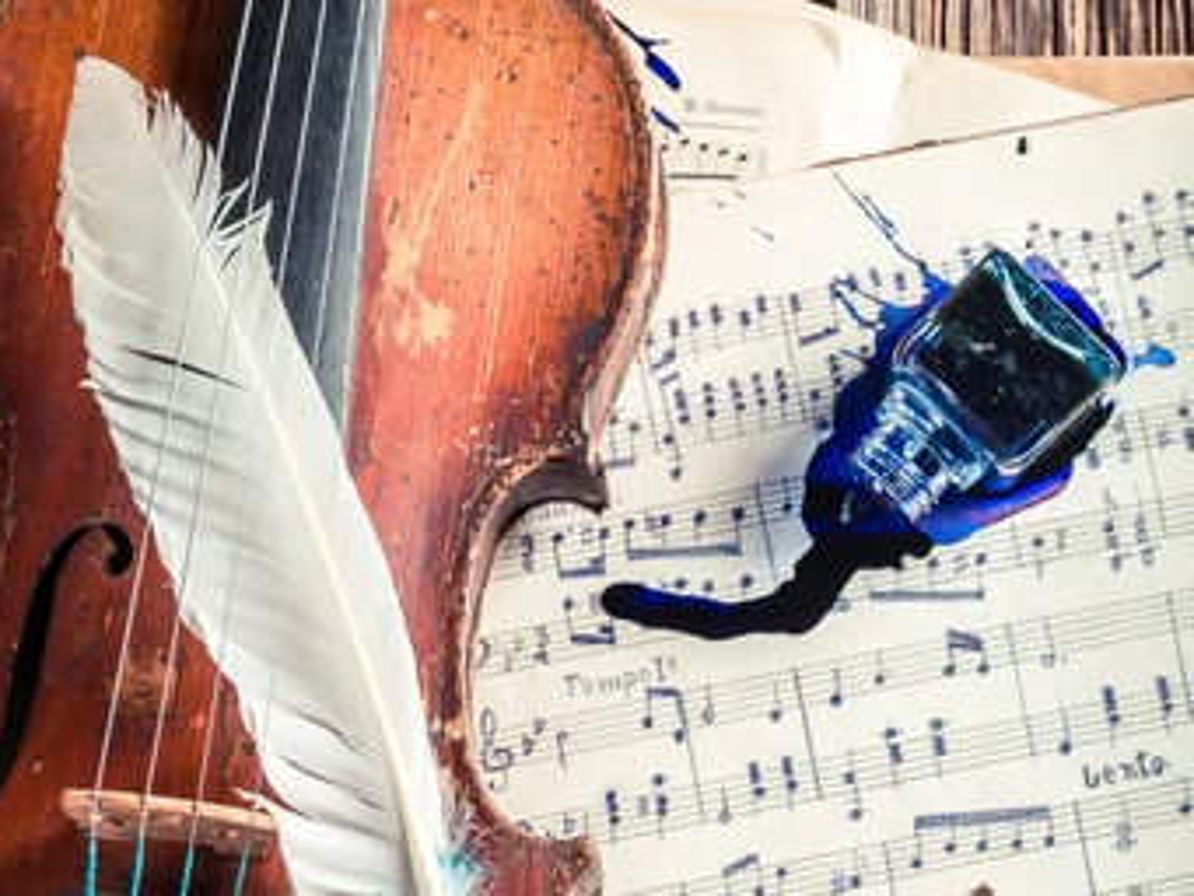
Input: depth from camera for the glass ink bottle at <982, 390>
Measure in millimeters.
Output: 740 millimeters.
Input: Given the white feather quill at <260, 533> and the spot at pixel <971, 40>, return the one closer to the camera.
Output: The white feather quill at <260, 533>.
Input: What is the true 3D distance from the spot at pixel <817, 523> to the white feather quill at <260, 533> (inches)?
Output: 6.9 inches.
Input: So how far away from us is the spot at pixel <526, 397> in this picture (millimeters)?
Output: 672 millimeters.
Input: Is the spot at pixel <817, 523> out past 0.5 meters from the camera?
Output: Yes.
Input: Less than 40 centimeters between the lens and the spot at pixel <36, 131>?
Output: No.
